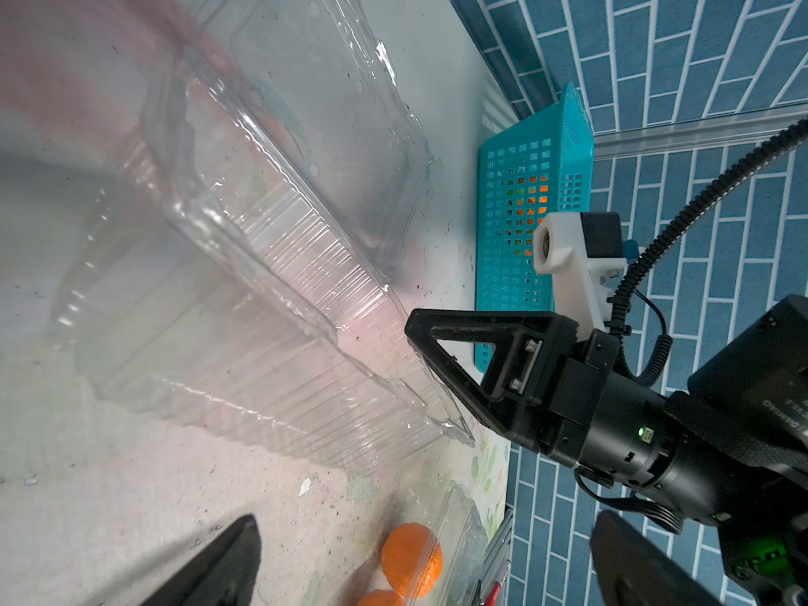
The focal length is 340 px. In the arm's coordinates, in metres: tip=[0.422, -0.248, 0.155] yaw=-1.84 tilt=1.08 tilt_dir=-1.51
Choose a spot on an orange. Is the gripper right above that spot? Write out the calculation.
Orange: at (408, 544)
Spot straight below the gripper: (174, 409)
Error right in the image: about 0.159 m
Error up in the image: about -0.177 m
Image right, in the arm's axes = (cos(yaw), sin(yaw)) = (cos(-1.84), sin(-1.84)) = (-0.266, -0.964)
Image up, in the arm's axes = (-sin(yaw), cos(yaw)) = (0.964, -0.266)
Move = error right * image right + error up * image up = 0.159 * (-0.266, -0.964) + (-0.177) * (0.964, -0.266) = (-0.213, -0.106) m
Goal = tip + move = (0.422, -0.248) + (-0.213, -0.106) = (0.209, -0.354) m
Distance to move = sqrt((-0.213)^2 + (-0.106)^2) = 0.238 m
Lined up (within 0.02 m)? 0.238 >= 0.02, so no
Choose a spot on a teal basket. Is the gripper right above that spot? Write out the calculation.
Teal basket: at (536, 158)
Spot straight below the gripper: (174, 409)
Error right in the image: about 0.334 m
Error up in the image: about 0.169 m
Image right, in the arm's axes = (cos(yaw), sin(yaw)) = (cos(-1.84), sin(-1.84)) = (-0.266, -0.964)
Image up, in the arm's axes = (-sin(yaw), cos(yaw)) = (0.964, -0.266)
Move = error right * image right + error up * image up = 0.334 * (-0.266, -0.964) + 0.169 * (0.964, -0.266) = (0.074, -0.367) m
Goal = tip + move = (0.422, -0.248) + (0.074, -0.367) = (0.496, -0.615) m
Distance to move = sqrt(0.074^2 + (-0.367)^2) = 0.374 m
Lined up (within 0.02 m)? 0.374 >= 0.02, so no
